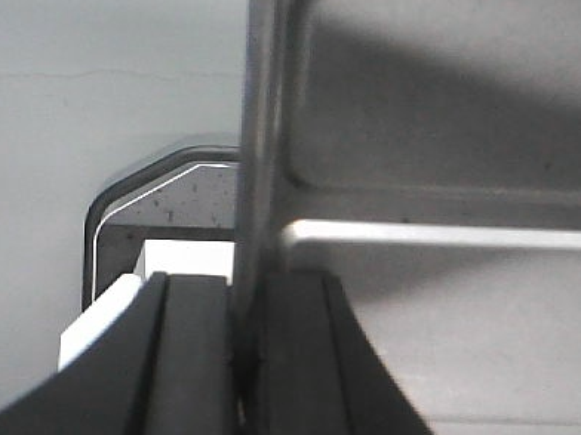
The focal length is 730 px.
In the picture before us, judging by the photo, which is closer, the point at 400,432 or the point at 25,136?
the point at 400,432

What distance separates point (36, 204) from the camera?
3.060 ft

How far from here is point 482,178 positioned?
14.0 cm

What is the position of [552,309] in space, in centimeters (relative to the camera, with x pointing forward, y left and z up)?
(14.8, -4.9, -1.7)

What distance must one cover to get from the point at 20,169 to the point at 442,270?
2.796ft

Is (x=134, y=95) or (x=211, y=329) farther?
(x=134, y=95)

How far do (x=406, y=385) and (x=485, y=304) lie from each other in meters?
0.034

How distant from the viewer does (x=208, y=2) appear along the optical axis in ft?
3.199

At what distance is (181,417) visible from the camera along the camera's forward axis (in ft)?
0.301

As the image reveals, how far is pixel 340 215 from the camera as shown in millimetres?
138

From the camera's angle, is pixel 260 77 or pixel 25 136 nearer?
pixel 260 77

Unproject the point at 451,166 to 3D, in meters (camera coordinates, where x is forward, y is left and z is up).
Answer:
(0.138, -0.029, 0.009)

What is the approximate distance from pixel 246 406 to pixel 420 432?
0.030 meters

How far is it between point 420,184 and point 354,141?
0.015 meters

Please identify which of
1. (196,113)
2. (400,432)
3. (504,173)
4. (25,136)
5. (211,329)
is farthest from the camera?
(196,113)

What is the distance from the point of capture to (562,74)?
14.1 cm

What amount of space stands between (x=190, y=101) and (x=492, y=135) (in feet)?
2.867

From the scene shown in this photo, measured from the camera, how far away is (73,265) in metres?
1.113

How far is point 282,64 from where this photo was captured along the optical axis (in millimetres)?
132

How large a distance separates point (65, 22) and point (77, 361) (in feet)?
2.735

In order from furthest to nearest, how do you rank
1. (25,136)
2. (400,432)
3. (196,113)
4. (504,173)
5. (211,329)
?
(196,113), (25,136), (504,173), (211,329), (400,432)

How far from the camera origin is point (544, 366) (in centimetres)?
15.4

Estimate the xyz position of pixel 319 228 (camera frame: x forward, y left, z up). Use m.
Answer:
(0.135, -0.005, -0.002)
